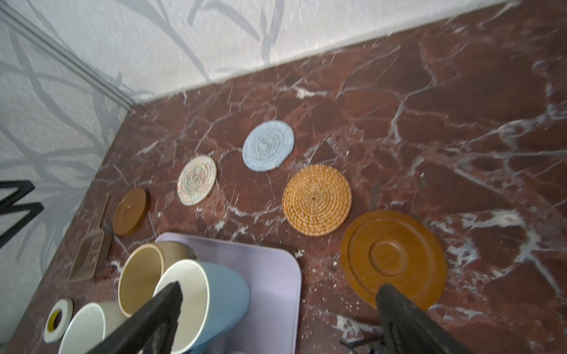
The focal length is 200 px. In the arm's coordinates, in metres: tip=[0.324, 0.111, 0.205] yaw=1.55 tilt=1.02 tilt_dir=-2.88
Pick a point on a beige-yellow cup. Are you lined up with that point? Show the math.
Beige-yellow cup: at (152, 257)
Spot straight below the gripper: (337, 292)
Error right in the image ≈ -0.258 m
Error up in the image ≈ 0.047 m
Image right, in the arm's axes = (cos(yaw), sin(yaw)) = (cos(1.55), sin(1.55)) = (0.021, 1.000)
Image up, in the arm's axes = (-sin(yaw), cos(yaw)) = (-1.000, 0.021)
Move = error right * image right + error up * image up = -0.258 * (0.021, 1.000) + 0.047 * (-1.000, 0.021) = (-0.052, -0.257) m
Target = tip + move = (0.324, 0.111) + (-0.052, -0.257) = (0.272, -0.146) m
Distance to move = sqrt((-0.052)^2 + (-0.257)^2) = 0.262 m
Lined up (within 0.02 m)? 0.262 >= 0.02, so no
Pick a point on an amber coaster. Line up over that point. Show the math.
Amber coaster: at (390, 250)
Spot straight below the gripper: (337, 292)
Error right in the image ≈ 0.070 m
Error up in the image ≈ 0.041 m
Image right, in the arm's axes = (cos(yaw), sin(yaw)) = (cos(1.55), sin(1.55)) = (0.021, 1.000)
Image up, in the arm's axes = (-sin(yaw), cos(yaw)) = (-1.000, 0.021)
Move = error right * image right + error up * image up = 0.070 * (0.021, 1.000) + 0.041 * (-1.000, 0.021) = (-0.040, 0.071) m
Target = tip + move = (0.324, 0.111) + (-0.040, 0.071) = (0.284, 0.182) m
Distance to move = sqrt((-0.040)^2 + 0.071^2) = 0.081 m
Lined up before moving (within 0.02 m)? 0.081 >= 0.02, so no
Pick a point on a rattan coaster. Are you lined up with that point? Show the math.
Rattan coaster: at (317, 194)
Spot straight below the gripper: (337, 292)
Error right in the image ≈ -0.010 m
Error up in the image ≈ 0.124 m
Image right, in the arm's axes = (cos(yaw), sin(yaw)) = (cos(1.55), sin(1.55)) = (0.021, 1.000)
Image up, in the arm's axes = (-sin(yaw), cos(yaw)) = (-1.000, 0.021)
Move = error right * image right + error up * image up = -0.010 * (0.021, 1.000) + 0.124 * (-1.000, 0.021) = (-0.124, -0.007) m
Target = tip + move = (0.324, 0.111) + (-0.124, -0.007) = (0.200, 0.104) m
Distance to move = sqrt((-0.124)^2 + (-0.007)^2) = 0.124 m
Lined up (within 0.02 m)? 0.124 >= 0.02, so no
